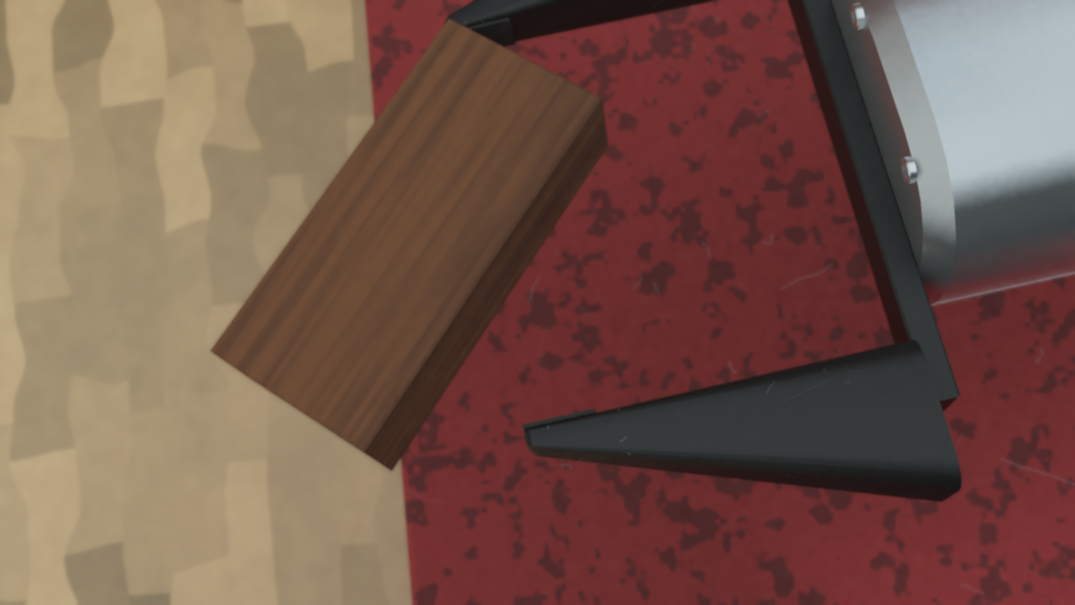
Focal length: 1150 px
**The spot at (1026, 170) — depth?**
Estimated at 20.9 cm.

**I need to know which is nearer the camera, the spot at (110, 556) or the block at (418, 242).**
The block at (418, 242) sits closer.

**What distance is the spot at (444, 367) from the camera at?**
Looks like 23.8 cm.

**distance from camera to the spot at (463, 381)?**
Approximately 35.2 cm.

